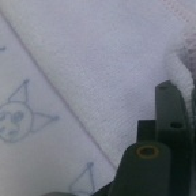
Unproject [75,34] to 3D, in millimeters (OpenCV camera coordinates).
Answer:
(-12, -36, 171)

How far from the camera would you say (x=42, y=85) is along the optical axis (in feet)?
0.56

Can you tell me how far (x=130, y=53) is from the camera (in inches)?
5.82

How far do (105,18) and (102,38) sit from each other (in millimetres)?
14

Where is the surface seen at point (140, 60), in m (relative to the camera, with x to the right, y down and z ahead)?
(0.021, -0.018, 0.142)

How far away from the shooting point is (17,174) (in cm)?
14.6

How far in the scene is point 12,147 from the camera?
159 mm

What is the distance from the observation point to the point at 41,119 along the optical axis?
0.16 meters

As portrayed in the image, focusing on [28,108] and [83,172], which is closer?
[83,172]

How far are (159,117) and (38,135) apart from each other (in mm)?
86

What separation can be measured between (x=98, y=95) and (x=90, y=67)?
20 mm

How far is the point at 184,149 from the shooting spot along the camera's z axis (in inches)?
3.05

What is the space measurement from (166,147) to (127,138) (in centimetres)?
5.1

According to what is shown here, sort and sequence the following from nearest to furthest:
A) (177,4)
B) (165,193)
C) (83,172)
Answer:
(165,193)
(83,172)
(177,4)

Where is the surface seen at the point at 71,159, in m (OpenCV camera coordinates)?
(-0.011, 0.027, 0.136)

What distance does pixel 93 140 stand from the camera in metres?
0.14

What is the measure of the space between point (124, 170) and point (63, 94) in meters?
0.10

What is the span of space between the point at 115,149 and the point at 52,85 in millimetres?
62

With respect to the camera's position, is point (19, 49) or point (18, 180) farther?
point (19, 49)

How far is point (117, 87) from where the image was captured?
138 mm

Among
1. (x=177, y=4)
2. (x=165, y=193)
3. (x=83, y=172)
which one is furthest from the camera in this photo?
(x=177, y=4)

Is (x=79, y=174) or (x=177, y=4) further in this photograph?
(x=177, y=4)

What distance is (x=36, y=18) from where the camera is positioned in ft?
0.61
